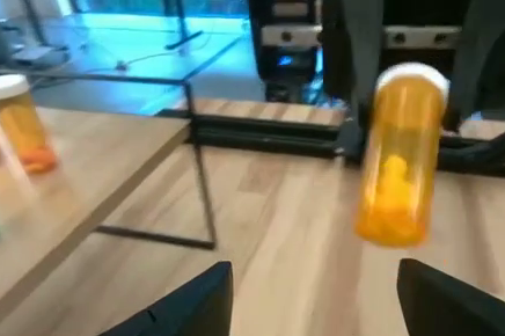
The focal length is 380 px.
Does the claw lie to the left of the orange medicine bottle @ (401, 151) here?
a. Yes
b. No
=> a.
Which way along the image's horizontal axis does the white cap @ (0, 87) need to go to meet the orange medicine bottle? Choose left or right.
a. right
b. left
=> a.
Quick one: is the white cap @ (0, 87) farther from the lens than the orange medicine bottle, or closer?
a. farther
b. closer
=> a.
